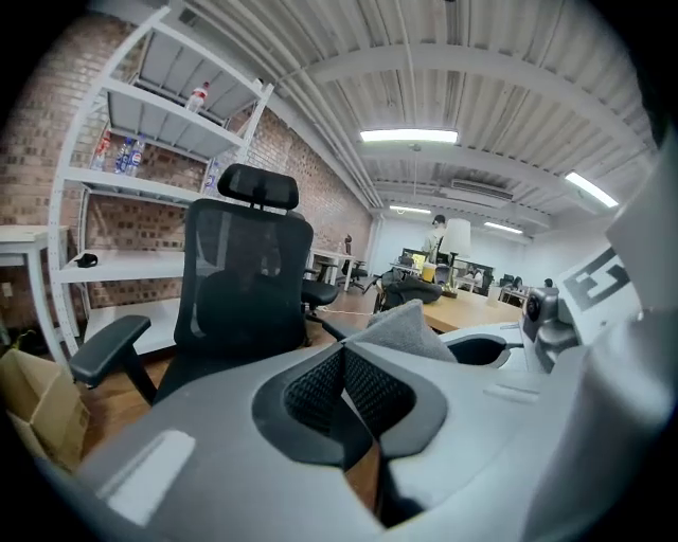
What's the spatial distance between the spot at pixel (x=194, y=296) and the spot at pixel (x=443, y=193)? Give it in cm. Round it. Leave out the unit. 453
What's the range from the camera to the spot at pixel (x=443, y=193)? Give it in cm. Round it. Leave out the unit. 326
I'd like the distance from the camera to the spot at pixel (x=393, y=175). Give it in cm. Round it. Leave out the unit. 357
